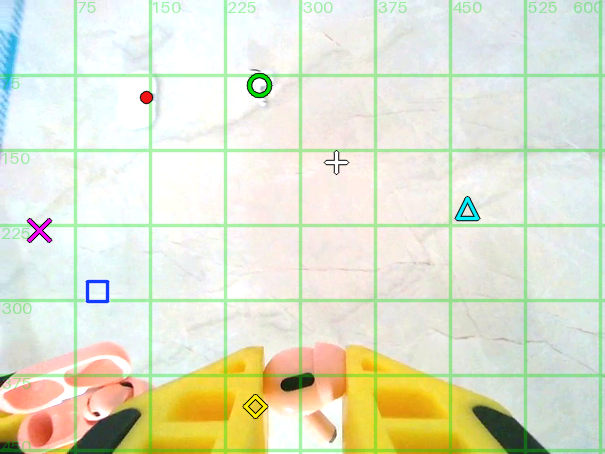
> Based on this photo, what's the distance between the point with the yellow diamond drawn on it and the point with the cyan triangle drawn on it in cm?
22.9 cm
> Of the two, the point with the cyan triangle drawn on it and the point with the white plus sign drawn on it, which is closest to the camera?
The point with the cyan triangle drawn on it
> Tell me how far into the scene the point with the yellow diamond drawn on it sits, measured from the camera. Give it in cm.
6.4 cm
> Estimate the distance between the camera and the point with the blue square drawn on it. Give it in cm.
42.7 cm
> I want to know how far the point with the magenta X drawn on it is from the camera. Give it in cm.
49.1 cm
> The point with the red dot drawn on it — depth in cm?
38.5 cm
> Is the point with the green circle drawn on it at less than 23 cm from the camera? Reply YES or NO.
NO
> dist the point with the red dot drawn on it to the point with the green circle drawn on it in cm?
13.6 cm
